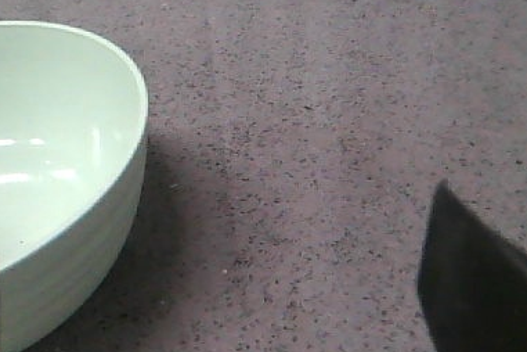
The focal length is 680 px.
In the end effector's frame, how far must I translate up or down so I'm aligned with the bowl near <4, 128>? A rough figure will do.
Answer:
4 inches down
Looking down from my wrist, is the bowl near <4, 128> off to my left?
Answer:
yes
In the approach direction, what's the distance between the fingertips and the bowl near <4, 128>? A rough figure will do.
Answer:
11 inches
